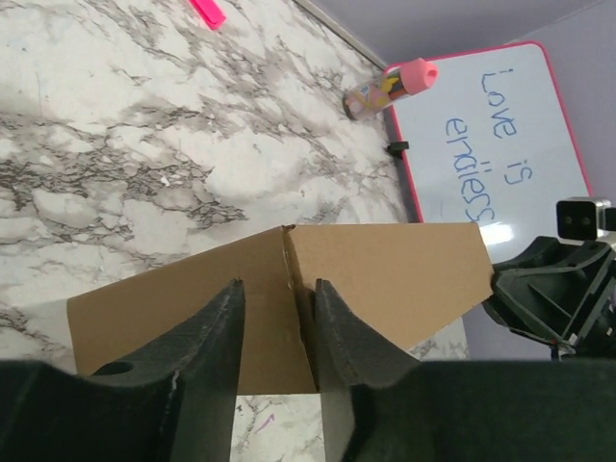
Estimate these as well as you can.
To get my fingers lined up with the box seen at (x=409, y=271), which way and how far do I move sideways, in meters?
0.066 m right
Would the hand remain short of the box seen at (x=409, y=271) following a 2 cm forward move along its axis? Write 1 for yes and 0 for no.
1
